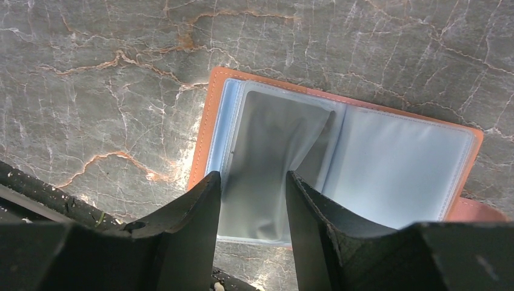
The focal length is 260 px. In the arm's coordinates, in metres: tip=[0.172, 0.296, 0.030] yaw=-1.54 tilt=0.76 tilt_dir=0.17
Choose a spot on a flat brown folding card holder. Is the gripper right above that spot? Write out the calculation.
Flat brown folding card holder: at (400, 163)
Where the gripper would land: (256, 171)
Error right in the picture ≈ 0.085 m
Error up in the picture ≈ 0.005 m
Picture right, in the arm's axes = (cos(yaw), sin(yaw)) = (cos(-1.54), sin(-1.54)) = (0.031, -1.000)
Picture up, in the arm's axes = (-sin(yaw), cos(yaw)) = (1.000, 0.031)
Move = error right · picture right + error up · picture up = 0.085 · (0.031, -1.000) + 0.005 · (1.000, 0.031) = (0.008, -0.085) m
Goal = tip + move = (0.172, 0.296) + (0.008, -0.085) = (0.180, 0.211) m
Length of the move = √(0.008² + (-0.085)²) = 0.085 m
Lined up (within 0.02 m)? 0.085 ≥ 0.02, so no
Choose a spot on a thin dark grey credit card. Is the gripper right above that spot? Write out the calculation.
Thin dark grey credit card: at (273, 133)
Where the gripper would land: (256, 171)
Error right in the picture ≈ 0.011 m
Error up in the picture ≈ 0.023 m
Picture right, in the arm's axes = (cos(yaw), sin(yaw)) = (cos(-1.54), sin(-1.54)) = (0.031, -1.000)
Picture up, in the arm's axes = (-sin(yaw), cos(yaw)) = (1.000, 0.031)
Move = error right · picture right + error up · picture up = 0.011 · (0.031, -1.000) + 0.023 · (1.000, 0.031) = (0.023, -0.010) m
Goal = tip + move = (0.172, 0.296) + (0.023, -0.010) = (0.195, 0.286) m
Length of the move = √(0.023² + (-0.010)²) = 0.025 m
Lined up (within 0.02 m)? 0.025 ≥ 0.02, so no
